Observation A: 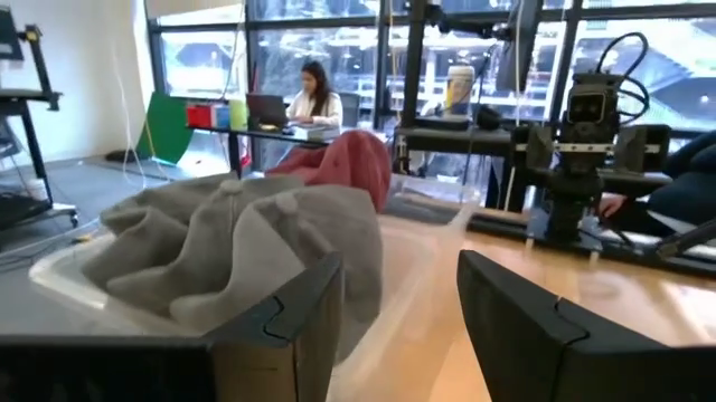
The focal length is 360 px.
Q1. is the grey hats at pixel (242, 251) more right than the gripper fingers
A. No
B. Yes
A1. A. No

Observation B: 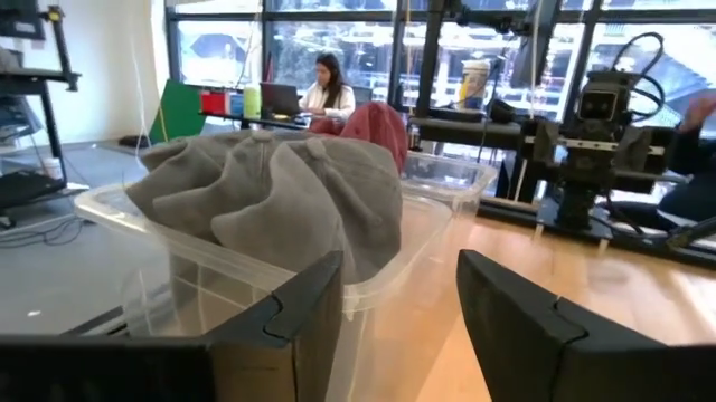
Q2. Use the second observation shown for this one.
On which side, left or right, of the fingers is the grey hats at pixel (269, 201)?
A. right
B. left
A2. B. left

